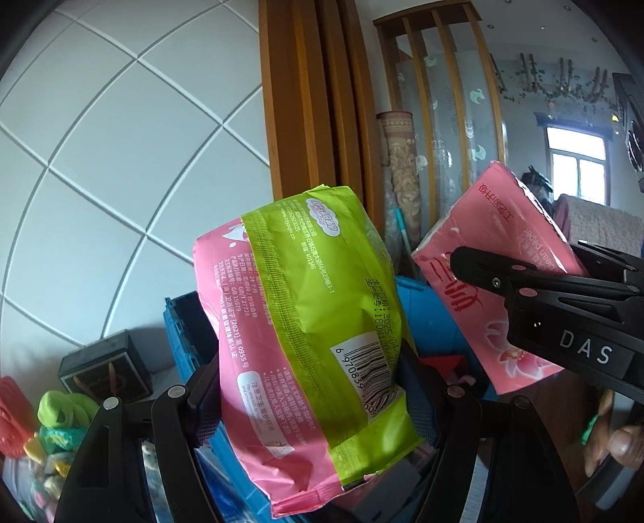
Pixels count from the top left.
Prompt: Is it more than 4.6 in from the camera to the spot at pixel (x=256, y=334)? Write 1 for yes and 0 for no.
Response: 0

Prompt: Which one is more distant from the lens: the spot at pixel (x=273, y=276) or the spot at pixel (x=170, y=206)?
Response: the spot at pixel (x=170, y=206)

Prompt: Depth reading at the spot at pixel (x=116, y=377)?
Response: around 18.9 in

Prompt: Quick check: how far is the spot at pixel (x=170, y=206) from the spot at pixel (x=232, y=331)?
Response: around 28.6 in

